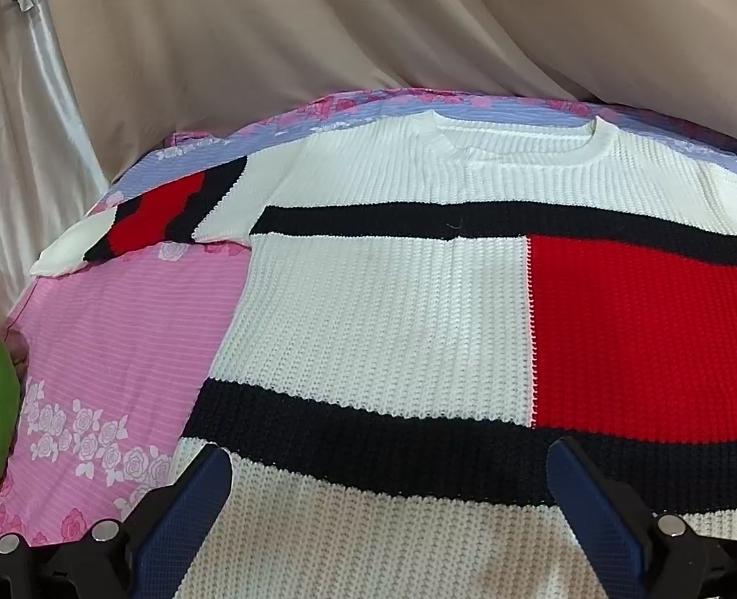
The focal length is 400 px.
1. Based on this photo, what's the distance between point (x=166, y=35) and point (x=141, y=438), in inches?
26.5 inches
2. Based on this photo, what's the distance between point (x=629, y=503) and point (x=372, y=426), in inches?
6.9 inches
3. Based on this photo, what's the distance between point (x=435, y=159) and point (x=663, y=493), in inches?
15.1 inches
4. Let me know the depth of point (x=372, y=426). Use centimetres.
Looks like 23.2 centimetres.
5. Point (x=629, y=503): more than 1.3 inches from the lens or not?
yes
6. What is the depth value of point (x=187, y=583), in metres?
0.175 metres or so.
